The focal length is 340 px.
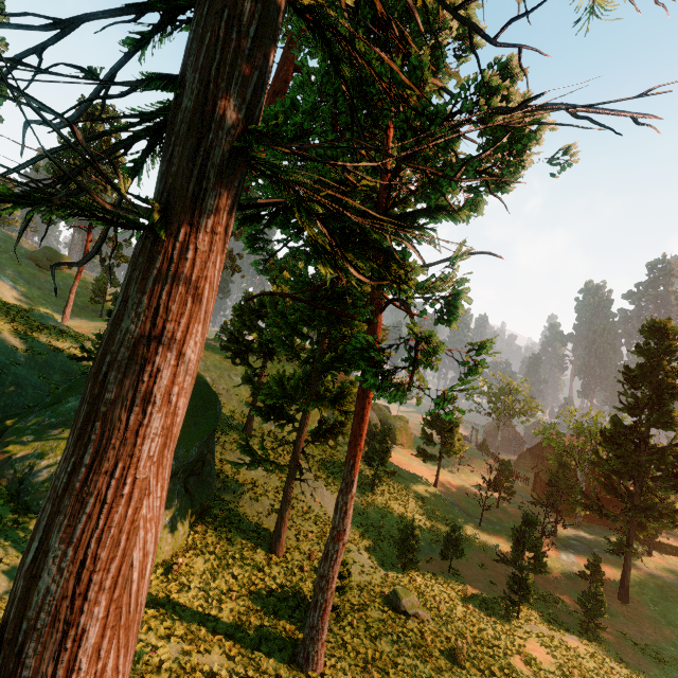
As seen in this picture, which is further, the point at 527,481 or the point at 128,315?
the point at 527,481

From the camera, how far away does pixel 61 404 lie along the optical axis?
1617 centimetres

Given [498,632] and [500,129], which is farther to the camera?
[498,632]

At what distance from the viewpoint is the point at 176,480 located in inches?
635

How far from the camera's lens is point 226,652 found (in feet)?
38.0

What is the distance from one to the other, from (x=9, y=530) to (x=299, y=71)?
1035 inches

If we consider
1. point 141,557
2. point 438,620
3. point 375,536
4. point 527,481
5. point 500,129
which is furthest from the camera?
point 527,481

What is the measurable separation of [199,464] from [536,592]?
28.9 m

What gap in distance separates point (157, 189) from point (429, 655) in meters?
20.6

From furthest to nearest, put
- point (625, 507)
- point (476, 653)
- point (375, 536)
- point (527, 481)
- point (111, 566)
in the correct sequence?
point (527, 481), point (625, 507), point (375, 536), point (476, 653), point (111, 566)

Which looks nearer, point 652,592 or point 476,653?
point 476,653

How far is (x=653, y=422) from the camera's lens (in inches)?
1094

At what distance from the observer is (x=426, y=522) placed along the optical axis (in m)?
31.9

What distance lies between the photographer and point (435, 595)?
21.0 meters

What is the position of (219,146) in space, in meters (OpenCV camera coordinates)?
(-1.78, -2.88, 5.07)

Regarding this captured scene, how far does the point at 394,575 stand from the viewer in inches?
885

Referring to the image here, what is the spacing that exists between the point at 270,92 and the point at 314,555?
27.0 meters

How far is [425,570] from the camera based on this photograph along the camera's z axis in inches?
999

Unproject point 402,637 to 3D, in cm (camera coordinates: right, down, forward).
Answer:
(291, 1379, 1567)

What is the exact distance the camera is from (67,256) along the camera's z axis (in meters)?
59.0

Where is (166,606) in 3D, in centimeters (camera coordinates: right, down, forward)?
(-618, 960, 1216)

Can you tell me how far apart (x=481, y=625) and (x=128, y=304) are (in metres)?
25.4

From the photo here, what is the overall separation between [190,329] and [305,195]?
10.7 feet
